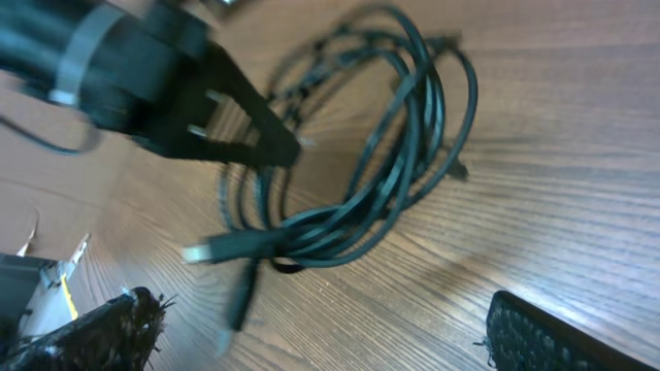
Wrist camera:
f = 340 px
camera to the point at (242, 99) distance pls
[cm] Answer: 19.3 cm
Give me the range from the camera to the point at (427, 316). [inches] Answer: 11.6 in
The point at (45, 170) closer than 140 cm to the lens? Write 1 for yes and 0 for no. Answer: 1
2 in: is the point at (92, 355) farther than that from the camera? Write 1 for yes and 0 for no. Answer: 1
